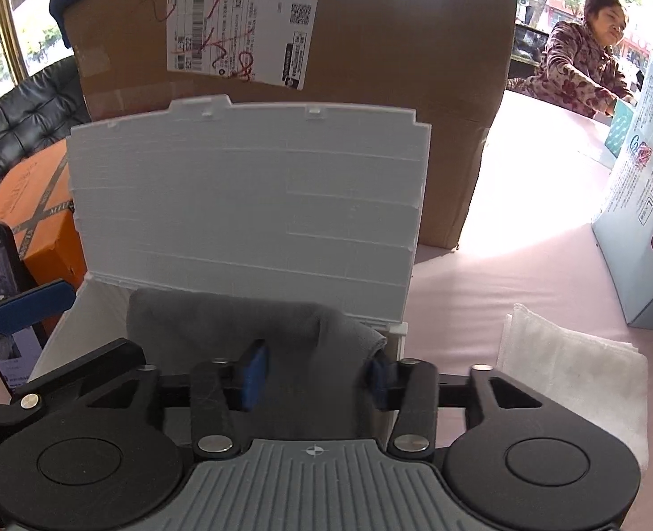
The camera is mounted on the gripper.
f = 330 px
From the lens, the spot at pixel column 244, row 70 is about 228 millimetres away.
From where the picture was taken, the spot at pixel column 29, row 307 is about 128 millimetres away.
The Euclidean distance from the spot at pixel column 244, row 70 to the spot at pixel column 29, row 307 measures 229 millimetres.
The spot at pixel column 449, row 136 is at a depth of 232 millimetres.
